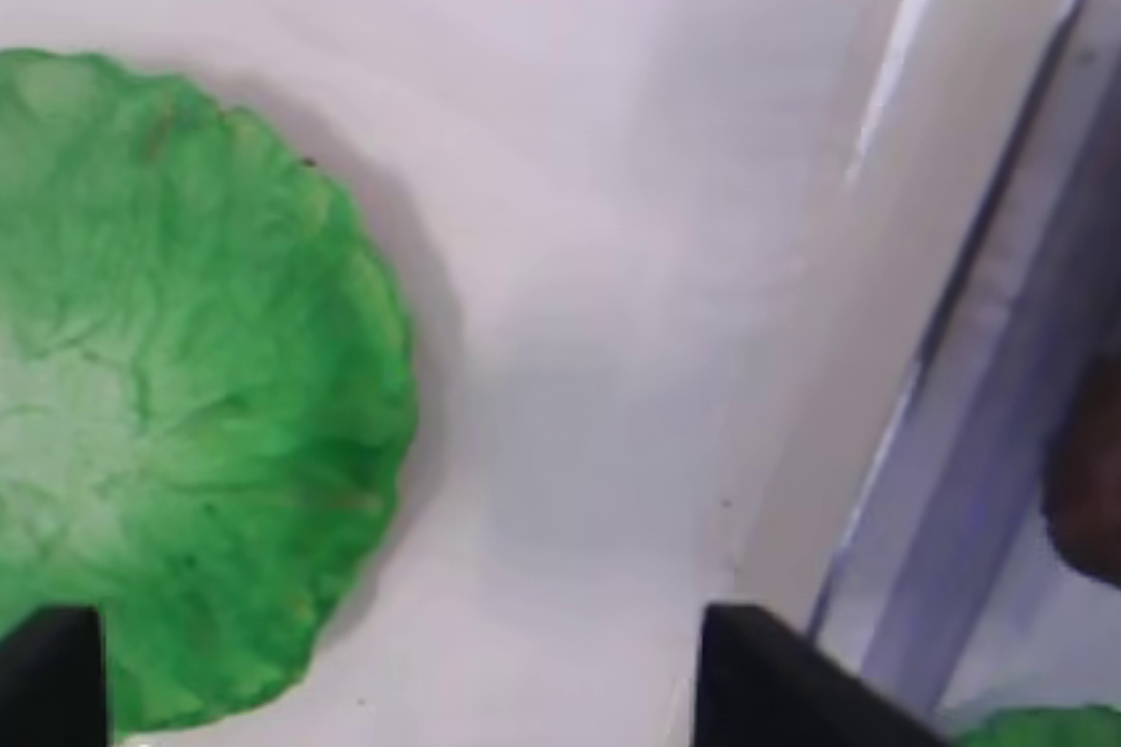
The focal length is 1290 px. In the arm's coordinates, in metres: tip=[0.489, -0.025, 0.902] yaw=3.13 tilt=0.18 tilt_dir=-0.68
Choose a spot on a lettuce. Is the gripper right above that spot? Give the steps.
Lettuce: at (67, 372)
Spot straight below the gripper: (485, 399)
Error right in the image ≈ -0.070 m
Error up in the image ≈ 0.006 m
Image right, in the arm's axes = (cos(yaw), sin(yaw)) = (cos(3.13), sin(3.13)) = (-1.000, 0.012)
Image up, in the arm's axes = (-sin(yaw), cos(yaw)) = (-0.012, -1.000)
Move = error right · image right + error up · image up = -0.070 · (-1.000, 0.012) + 0.006 · (-0.012, -1.000) = (0.070, -0.007) m
New position = tip + move = (0.489, -0.025) + (0.070, -0.007) = (0.559, -0.032) m
Distance to move = √(0.070² + (-0.007)²) = 0.070 m
Lined up (within 0.02 m)? 0.070 ≥ 0.02, so no
